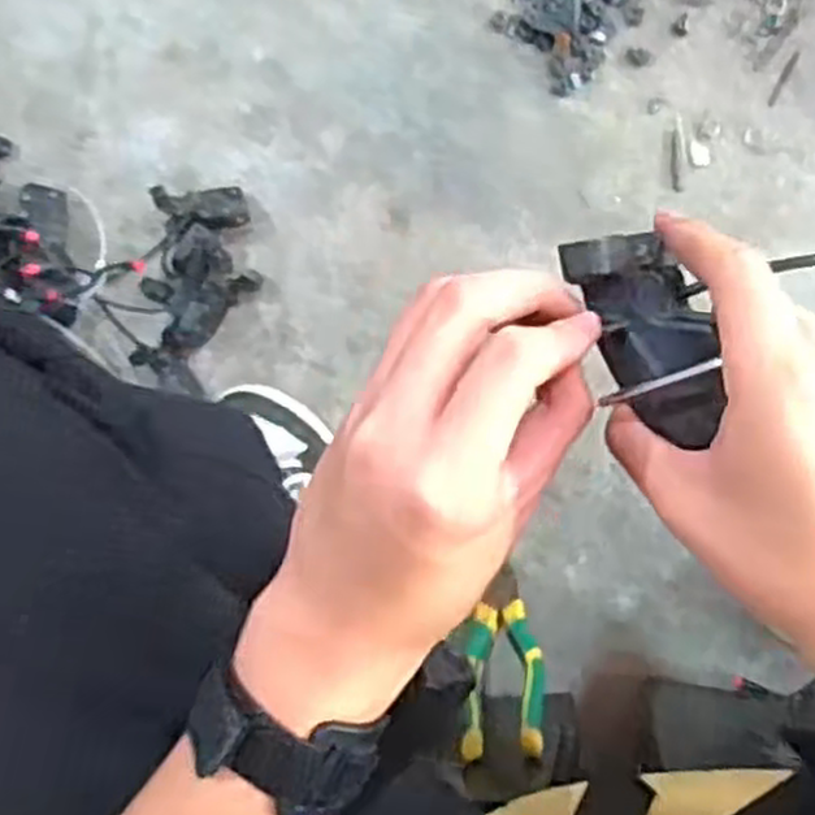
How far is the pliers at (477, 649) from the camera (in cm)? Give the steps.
Opposite edges: (511, 567), (467, 763)
Actual span parallel to the image plane ≈ 14.3 cm
Span in the image = √((511 − 467)² + (763 − 567)²) = 201 px
Focal length ≈ 980 px
Distance = focal length × actual span ÷ span in the image = 980 × 14.3 ÷ 201 = 69.7 cm
